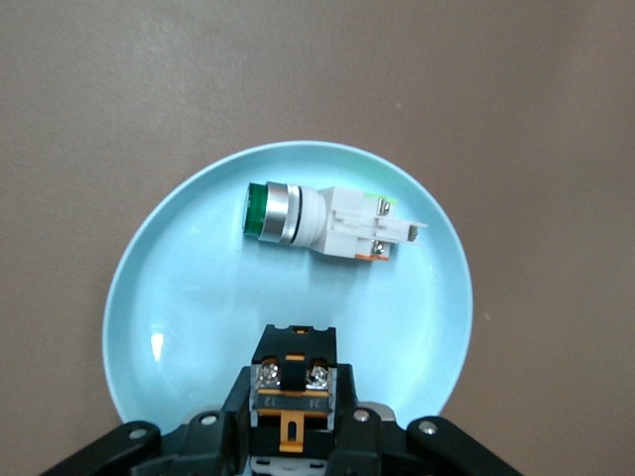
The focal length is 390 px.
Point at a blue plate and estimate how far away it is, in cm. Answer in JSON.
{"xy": [196, 288], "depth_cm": 18.3}
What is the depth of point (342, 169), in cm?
19.1
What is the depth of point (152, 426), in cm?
11.2
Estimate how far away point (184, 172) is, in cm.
18.0
